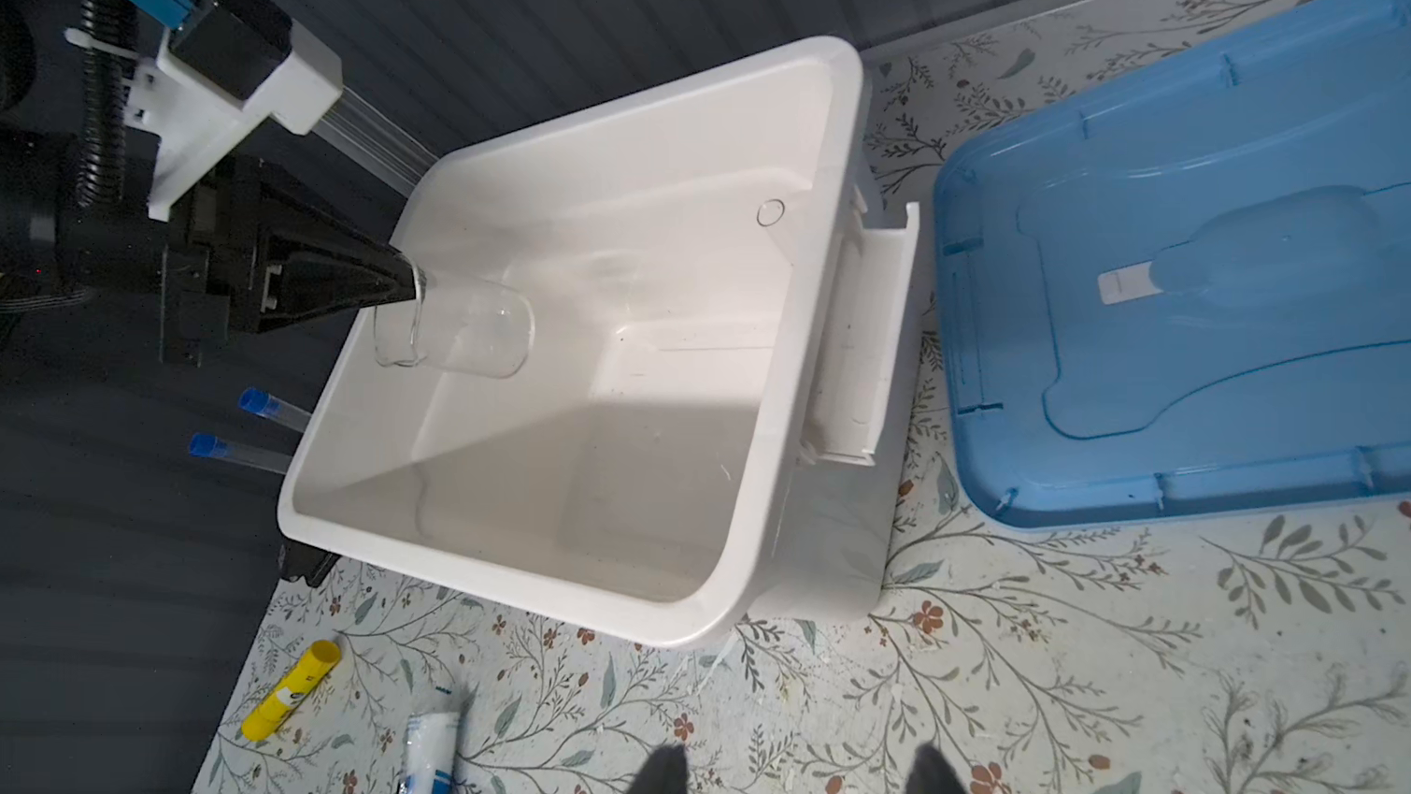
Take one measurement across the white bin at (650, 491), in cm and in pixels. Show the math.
True size: about 23.0 cm
Edges: (561, 618), (686, 79)
Size in pixels = sqrt((686 - 561)^2 + (618 - 79)^2) = 553 px
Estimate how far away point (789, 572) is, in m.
0.239
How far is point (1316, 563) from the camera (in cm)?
26.3
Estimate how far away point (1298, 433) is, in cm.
27.7
